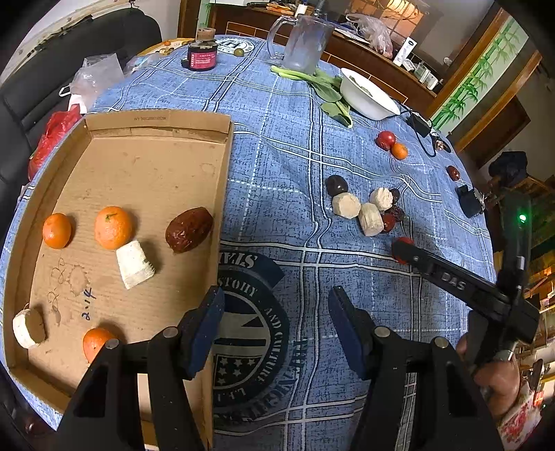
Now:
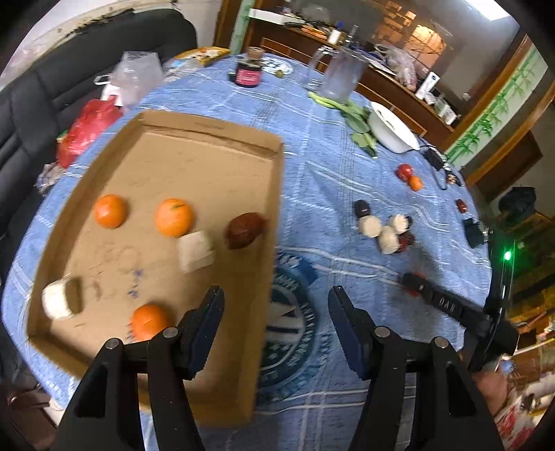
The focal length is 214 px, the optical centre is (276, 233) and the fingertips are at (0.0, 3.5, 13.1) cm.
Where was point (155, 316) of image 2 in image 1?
[100, 340]
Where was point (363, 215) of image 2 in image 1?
[338, 193]
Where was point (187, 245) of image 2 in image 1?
[122, 257]
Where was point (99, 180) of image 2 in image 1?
[49, 198]
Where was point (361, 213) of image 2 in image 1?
[336, 191]
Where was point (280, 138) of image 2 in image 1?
[230, 117]
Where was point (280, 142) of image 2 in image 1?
[229, 121]
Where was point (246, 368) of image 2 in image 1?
[205, 390]
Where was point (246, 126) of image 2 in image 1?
[195, 111]
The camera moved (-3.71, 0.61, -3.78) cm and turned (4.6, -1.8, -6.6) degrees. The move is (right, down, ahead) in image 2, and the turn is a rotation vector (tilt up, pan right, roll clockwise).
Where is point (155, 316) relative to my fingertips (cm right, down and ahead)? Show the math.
In image 1: (100, 340)
Lens distortion: too large to triangulate
Depth ≈ 13.2 cm
Right of the camera ≈ -9.1 cm
Down from the camera ≈ 6.2 cm
From the fingertips = (right, down, depth) − fingertips = (-9.1, 6.2, 13.2) − (0.0, 3.5, 13.1) = (-9.1, 2.7, 0.1) cm
Between the fingers? no
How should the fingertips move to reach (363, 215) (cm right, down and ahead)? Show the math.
In image 1: (338, 193)
Lens distortion: too large to triangulate
Depth ≈ 27.4 cm
Right of the camera ≈ 11.9 cm
Down from the camera ≈ -2.4 cm
From the fingertips = (right, down, depth) − fingertips = (11.9, -2.4, 27.4) − (0.0, 3.5, 13.1) = (11.9, -5.9, 14.3) cm
Between the fingers? no
